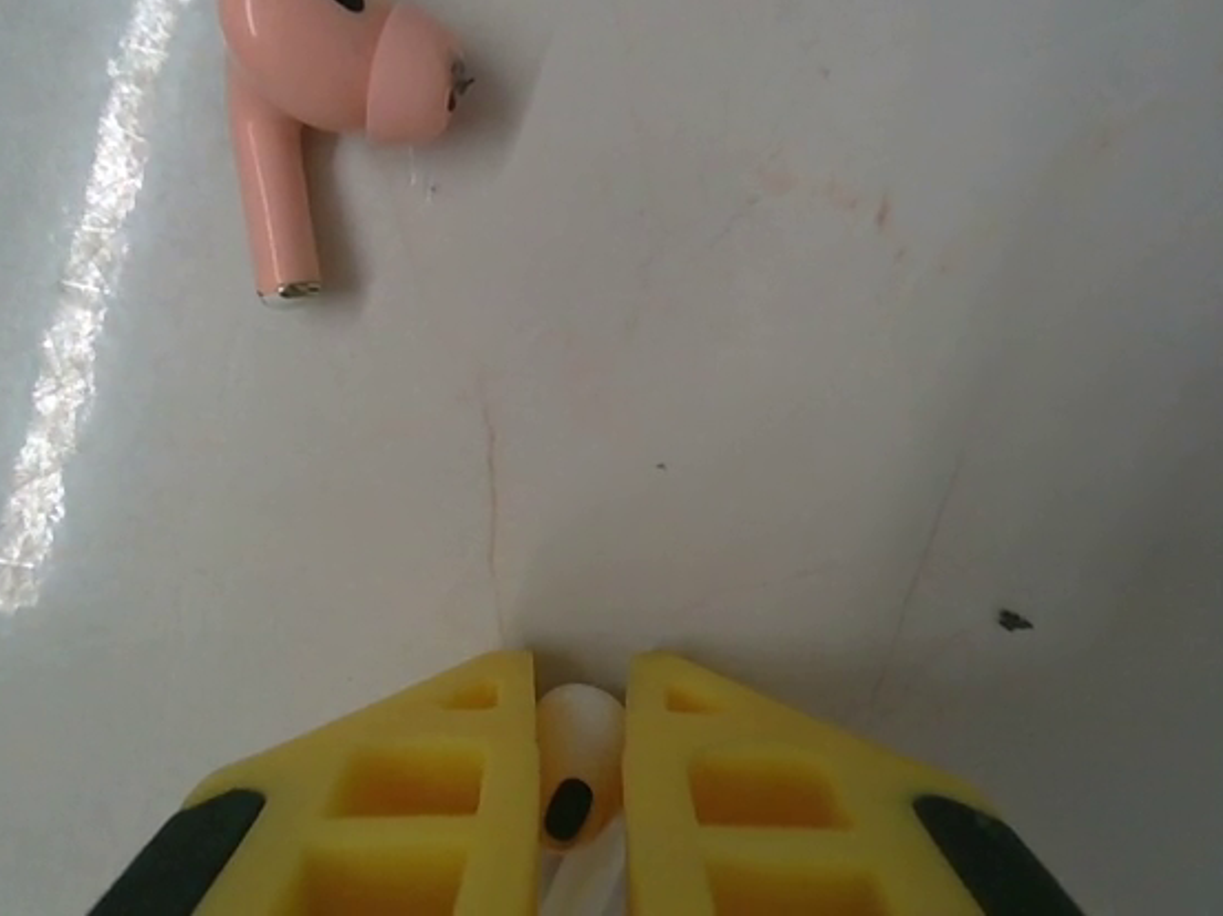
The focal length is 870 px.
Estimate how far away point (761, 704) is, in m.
0.077
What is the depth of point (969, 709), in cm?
9.4
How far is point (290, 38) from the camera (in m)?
0.074
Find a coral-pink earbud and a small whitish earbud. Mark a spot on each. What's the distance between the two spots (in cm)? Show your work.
Coral-pink earbud: at (335, 58), depth ≈ 7.6 cm
Small whitish earbud: at (580, 717), depth ≈ 8.4 cm
Difference in the image plane ≈ 6.4 cm
Depth difference = 8.4 - 7.6 = 0.8 cm
Total distance = √(difference in the image plane² + depth difference²) = √(6.4² + 0.8²) = 6.4 cm
